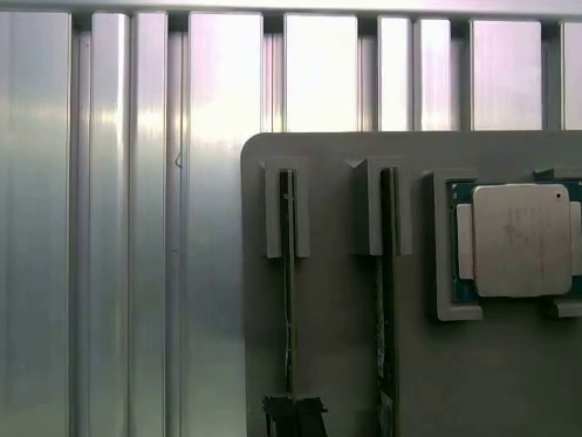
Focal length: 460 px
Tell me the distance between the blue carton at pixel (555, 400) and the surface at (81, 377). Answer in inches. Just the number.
blue carton not found

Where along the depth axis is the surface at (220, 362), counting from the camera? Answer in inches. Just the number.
7.2

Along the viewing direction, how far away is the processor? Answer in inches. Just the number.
6.9

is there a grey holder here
yes

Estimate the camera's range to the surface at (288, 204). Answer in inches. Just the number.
6.3

